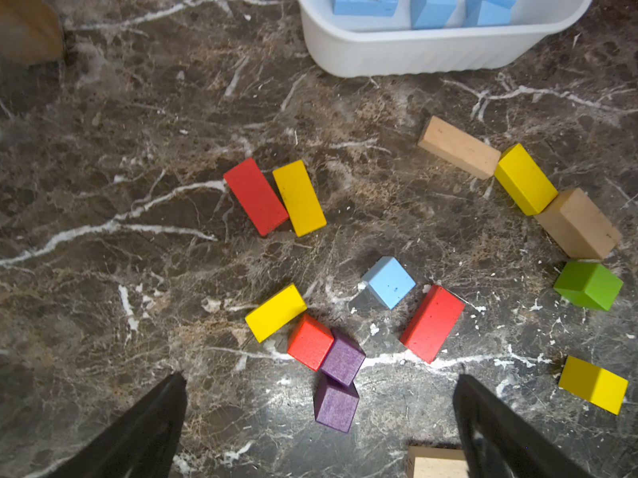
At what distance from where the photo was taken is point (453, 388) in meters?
0.254

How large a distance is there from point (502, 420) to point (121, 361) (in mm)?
279

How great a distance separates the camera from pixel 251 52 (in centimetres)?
25.5

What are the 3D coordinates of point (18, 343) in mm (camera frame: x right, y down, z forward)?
(-256, 83, 228)

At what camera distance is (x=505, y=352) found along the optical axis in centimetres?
26.0

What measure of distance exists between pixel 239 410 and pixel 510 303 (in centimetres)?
27.4

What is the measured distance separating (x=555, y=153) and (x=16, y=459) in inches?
22.01

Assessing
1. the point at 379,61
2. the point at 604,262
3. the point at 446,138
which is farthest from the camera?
the point at 604,262

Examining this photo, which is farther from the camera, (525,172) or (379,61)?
(525,172)

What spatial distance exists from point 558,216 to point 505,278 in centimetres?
6.9

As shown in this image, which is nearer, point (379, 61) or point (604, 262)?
point (379, 61)

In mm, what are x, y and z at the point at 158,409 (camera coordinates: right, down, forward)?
(-47, 47, 79)

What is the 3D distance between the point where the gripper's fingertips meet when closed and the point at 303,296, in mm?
152

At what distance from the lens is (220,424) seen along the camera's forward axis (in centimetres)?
23.7

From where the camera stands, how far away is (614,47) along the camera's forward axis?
285 mm

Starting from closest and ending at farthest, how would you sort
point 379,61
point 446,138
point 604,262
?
point 379,61 < point 446,138 < point 604,262

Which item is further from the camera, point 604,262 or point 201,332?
point 604,262

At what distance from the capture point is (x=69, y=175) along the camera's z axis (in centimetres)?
23.7

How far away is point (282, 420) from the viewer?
0.790ft

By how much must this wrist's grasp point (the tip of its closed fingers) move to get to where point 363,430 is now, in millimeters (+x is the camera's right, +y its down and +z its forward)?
(40, 115, 150)

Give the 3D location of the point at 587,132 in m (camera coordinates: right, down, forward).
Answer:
(0.280, -0.104, 0.278)

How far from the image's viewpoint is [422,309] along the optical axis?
24.5 cm

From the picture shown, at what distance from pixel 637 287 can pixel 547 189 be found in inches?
5.63

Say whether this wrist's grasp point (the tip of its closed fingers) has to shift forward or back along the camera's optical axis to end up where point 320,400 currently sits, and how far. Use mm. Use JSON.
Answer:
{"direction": "forward", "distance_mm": 126}

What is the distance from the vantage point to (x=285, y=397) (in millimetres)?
242

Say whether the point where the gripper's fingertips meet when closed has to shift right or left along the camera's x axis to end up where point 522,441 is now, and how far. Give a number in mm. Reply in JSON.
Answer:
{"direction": "right", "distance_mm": 50}

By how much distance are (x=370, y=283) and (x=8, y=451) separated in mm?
330
